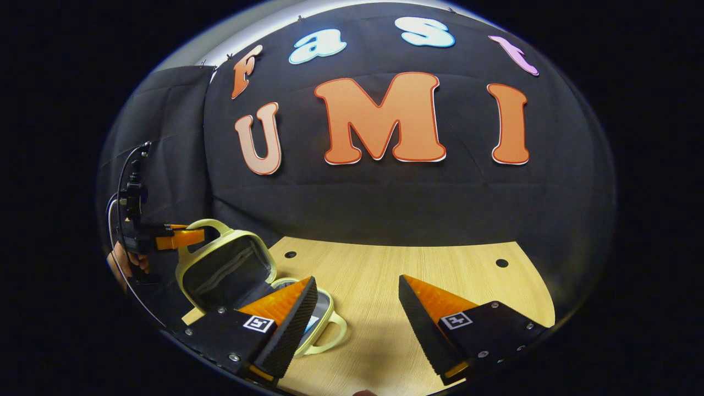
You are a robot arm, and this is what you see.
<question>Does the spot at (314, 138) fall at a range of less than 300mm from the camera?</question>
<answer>no</answer>
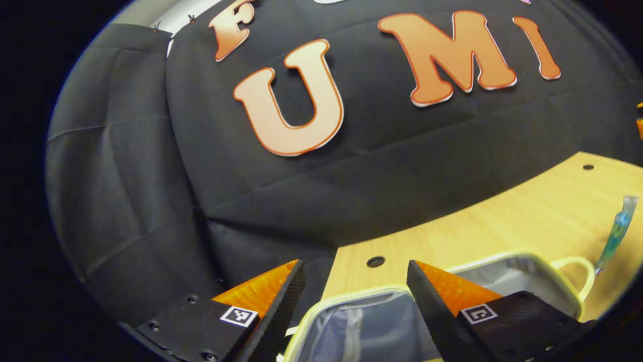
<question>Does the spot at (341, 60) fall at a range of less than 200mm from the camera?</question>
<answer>no</answer>
